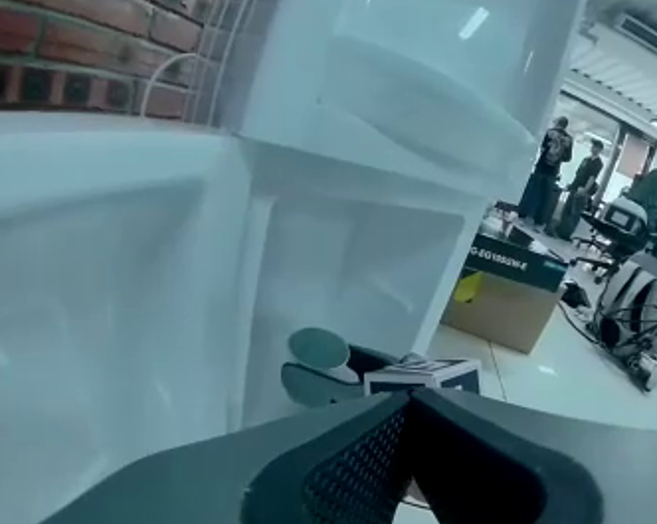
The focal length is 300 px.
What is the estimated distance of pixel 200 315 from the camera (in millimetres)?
154

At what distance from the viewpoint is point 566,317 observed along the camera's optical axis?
97.0 centimetres

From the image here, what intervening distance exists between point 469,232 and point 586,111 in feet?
18.784

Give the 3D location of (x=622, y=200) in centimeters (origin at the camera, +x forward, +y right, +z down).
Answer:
(152.8, 216.8, -42.0)

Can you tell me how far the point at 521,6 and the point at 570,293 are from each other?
1.458 meters

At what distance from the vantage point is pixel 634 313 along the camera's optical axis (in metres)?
0.685

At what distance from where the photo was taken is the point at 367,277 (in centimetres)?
36.8

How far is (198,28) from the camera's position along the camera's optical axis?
18.00 inches

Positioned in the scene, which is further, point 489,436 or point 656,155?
point 656,155

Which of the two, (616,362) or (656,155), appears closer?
(616,362)

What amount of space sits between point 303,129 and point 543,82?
261 millimetres

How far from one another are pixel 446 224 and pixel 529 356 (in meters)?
0.647

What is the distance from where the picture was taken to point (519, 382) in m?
0.595

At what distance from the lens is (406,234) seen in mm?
333

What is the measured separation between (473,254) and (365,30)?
523 mm

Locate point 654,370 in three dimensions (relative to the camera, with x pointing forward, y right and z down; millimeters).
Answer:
(540, 923, 364)

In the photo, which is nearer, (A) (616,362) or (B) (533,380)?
(B) (533,380)

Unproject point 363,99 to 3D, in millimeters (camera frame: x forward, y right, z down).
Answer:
(126, 14, -75)

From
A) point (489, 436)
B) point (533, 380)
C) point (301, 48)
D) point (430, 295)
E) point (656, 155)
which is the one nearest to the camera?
point (489, 436)

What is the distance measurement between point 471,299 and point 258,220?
0.701 metres

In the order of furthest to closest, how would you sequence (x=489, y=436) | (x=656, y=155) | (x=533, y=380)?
1. (x=656, y=155)
2. (x=533, y=380)
3. (x=489, y=436)

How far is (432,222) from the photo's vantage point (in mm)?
316

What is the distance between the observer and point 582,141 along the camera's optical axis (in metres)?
3.646
